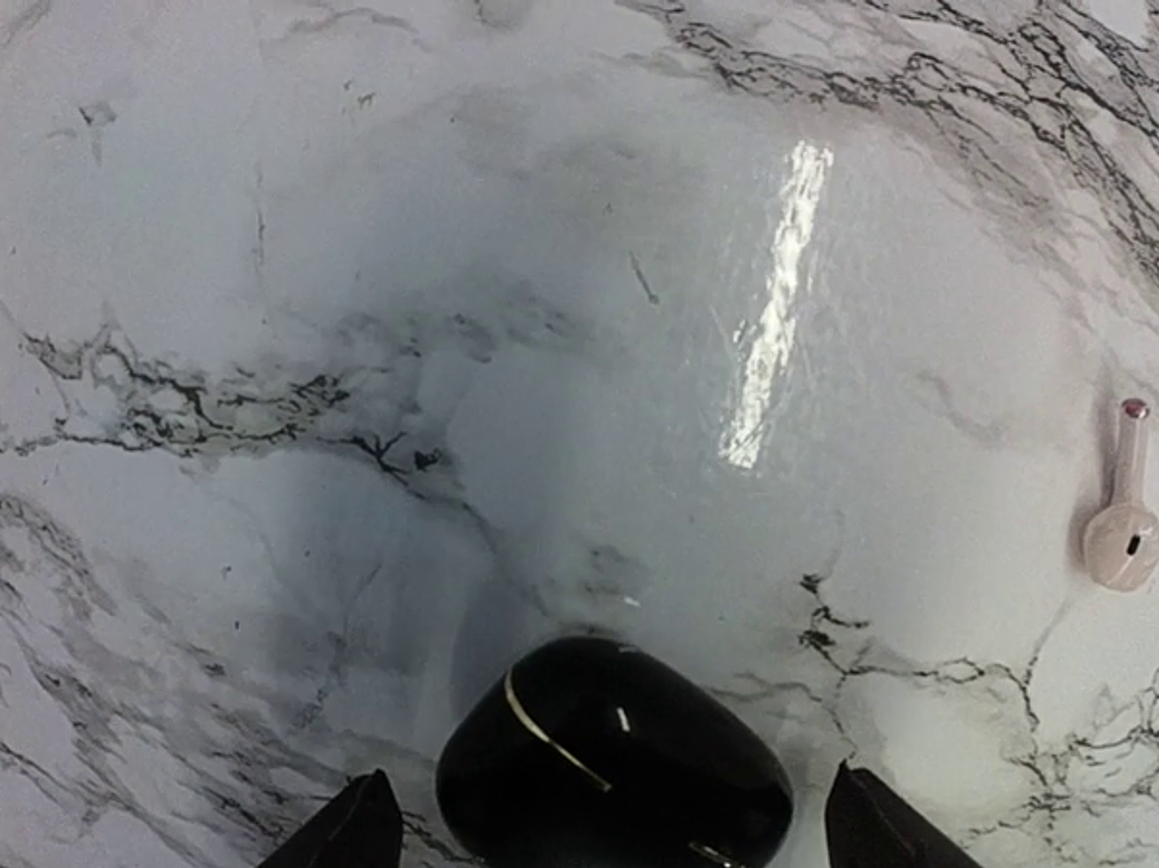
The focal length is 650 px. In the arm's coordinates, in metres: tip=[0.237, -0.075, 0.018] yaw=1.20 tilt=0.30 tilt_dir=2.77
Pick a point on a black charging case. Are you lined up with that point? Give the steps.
Black charging case: at (601, 784)
Where the gripper would land: (613, 813)
Error right in the image ≈ -0.001 m
Error up in the image ≈ 0.011 m
Image right, in the arm's axes = (cos(yaw), sin(yaw)) = (cos(1.20), sin(1.20)) = (0.362, 0.932)
Image up, in the arm's axes = (-sin(yaw), cos(yaw)) = (-0.932, 0.362)
Move = error right × image right + error up × image up = -0.001 × (0.362, 0.932) + 0.011 × (-0.932, 0.362) = (-0.011, 0.003) m
Target = tip + move = (0.237, -0.075) + (-0.011, 0.003) = (0.226, -0.072) m
Length of the move = √((-0.011)² + 0.003²) = 0.011 m
Lined up (within 0.02 m)? 0.011 < 0.02, so yes
